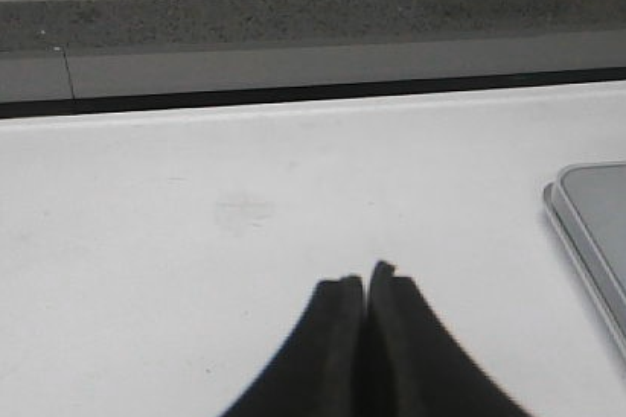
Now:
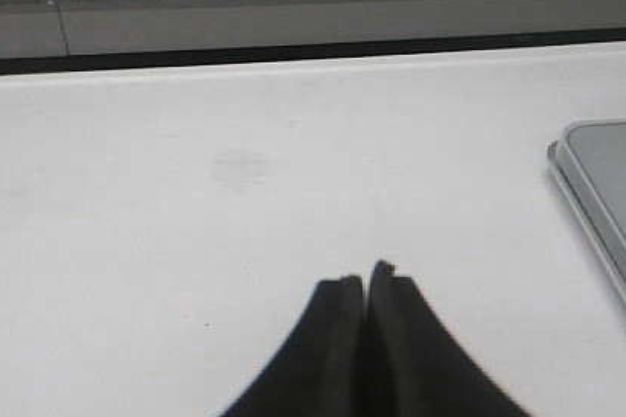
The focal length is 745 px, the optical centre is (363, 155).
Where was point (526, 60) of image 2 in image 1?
[522, 100]
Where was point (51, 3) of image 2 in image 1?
[57, 49]
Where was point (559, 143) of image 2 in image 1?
[554, 186]
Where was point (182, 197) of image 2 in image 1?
[184, 240]
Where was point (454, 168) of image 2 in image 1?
[451, 209]
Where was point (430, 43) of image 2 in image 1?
[427, 83]
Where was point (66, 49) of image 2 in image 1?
[71, 93]
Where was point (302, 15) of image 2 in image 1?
[302, 58]
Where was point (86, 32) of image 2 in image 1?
[91, 76]
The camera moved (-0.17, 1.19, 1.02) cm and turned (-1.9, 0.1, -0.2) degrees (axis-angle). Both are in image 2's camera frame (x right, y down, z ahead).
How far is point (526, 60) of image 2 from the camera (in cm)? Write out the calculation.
Same point in image 1: (522, 100)
Lens distortion: small
Corrected for the turn = (522, 100) rotated by (1.9, -0.1, 0.2) degrees = (521, 76)
Disparity in y = 76 - 60 = 16 px
Pixels from centre = 76 - 155 = -79 px
Depth = (focal length * move down - pixels from centre * move ahead) / disparity = (745 * 1.19 - (-79) * 1.02) / 16 = (886.55 - (-80.58)) / 16 = 967.13 / 16 = 60.4 cm
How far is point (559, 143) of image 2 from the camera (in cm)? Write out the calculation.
Same point in image 1: (554, 186)
Lens distortion: small
Corrected for the turn = (554, 186) rotated by (1.9, -0.1, 0.2) degrees = (552, 162)
Disparity in y = 162 - 143 = 19 px
Pixels from centre = 162 - 155 = 7 px
Depth = (focal length * move down - pixels from centre * move ahead) / disparity = (745 * 1.19 - 7 * 1.02) / 19 = (886.55 - 7.14) / 19 = 879.41 / 19 = 46.3 cm
